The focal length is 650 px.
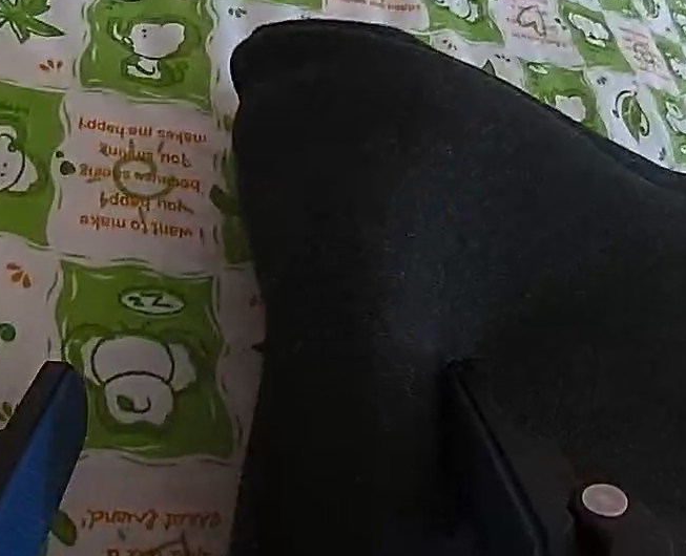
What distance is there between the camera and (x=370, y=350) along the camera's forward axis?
0.115 m

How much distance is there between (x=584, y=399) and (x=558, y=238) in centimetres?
3.6

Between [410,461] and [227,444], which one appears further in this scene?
[227,444]

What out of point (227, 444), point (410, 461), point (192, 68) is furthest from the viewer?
point (192, 68)

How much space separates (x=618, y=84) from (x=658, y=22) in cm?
9.4

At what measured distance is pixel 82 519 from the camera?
4.48 inches

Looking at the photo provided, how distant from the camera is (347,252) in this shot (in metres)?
0.122

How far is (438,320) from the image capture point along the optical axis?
0.402ft

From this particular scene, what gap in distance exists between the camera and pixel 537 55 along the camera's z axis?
0.239m

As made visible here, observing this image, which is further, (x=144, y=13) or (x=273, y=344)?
(x=144, y=13)

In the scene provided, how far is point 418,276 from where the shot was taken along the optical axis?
12.3cm

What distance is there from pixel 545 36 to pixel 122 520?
23.5 centimetres

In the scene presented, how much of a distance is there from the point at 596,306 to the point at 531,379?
25mm

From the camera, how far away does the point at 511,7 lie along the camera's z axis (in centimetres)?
24.6

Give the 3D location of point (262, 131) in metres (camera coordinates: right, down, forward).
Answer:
(-0.018, -0.033, 0.141)

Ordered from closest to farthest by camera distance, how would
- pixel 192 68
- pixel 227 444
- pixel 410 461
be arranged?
1. pixel 410 461
2. pixel 227 444
3. pixel 192 68

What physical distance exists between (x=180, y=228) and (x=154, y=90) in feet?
0.134

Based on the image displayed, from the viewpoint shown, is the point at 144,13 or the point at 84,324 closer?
the point at 84,324

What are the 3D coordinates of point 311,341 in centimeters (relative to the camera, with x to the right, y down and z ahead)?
(-0.6, 1.1, 11.7)

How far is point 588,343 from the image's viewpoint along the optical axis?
0.441 ft

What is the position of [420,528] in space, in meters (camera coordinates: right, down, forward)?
(0.014, 0.042, 0.104)

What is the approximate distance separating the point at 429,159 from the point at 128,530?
9.7 cm

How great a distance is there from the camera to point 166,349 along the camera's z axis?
13.5cm
